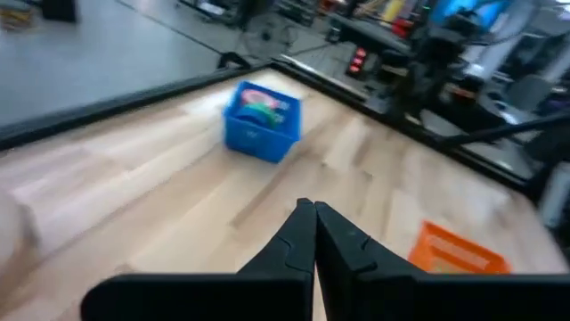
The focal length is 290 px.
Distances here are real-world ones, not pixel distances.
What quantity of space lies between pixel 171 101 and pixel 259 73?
311 mm

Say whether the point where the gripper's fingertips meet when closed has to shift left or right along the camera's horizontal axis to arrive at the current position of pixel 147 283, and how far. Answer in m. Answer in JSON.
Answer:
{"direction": "left", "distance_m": 0.027}

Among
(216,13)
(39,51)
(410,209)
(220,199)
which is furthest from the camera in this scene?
(216,13)

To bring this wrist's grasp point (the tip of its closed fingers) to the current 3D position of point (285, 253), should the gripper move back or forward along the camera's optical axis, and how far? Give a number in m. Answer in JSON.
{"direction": "back", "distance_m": 0.043}

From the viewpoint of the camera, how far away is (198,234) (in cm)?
29.6

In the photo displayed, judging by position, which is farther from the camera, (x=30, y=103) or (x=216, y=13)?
(x=216, y=13)

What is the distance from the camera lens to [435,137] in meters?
0.717

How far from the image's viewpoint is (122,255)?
25.3 cm

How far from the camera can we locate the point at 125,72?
1.914 meters

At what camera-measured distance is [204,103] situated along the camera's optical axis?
0.514 metres

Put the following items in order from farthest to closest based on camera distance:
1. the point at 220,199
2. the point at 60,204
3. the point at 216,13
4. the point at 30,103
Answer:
the point at 216,13 → the point at 30,103 → the point at 220,199 → the point at 60,204

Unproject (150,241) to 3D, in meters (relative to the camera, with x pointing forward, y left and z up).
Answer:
(0.273, 0.130, -0.073)

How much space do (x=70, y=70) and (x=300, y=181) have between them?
6.404ft

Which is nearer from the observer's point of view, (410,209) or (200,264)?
(200,264)

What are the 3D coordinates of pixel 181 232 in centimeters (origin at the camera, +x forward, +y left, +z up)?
(29.1, 10.8, -6.8)

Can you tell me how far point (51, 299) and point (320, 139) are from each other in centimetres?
43.8

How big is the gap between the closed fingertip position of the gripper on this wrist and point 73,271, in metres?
0.229

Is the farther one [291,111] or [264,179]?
[291,111]

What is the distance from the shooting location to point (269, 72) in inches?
30.14

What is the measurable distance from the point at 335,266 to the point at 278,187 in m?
0.324

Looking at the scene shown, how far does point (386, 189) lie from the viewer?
0.484 metres

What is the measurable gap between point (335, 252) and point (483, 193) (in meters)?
0.657

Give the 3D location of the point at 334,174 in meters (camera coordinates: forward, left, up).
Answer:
(0.467, -0.076, -0.015)

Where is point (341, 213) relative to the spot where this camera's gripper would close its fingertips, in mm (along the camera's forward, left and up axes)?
(287, -64, -48)

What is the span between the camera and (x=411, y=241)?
1.298 ft

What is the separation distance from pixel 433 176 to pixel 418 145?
12.7 cm

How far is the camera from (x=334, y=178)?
0.457 metres
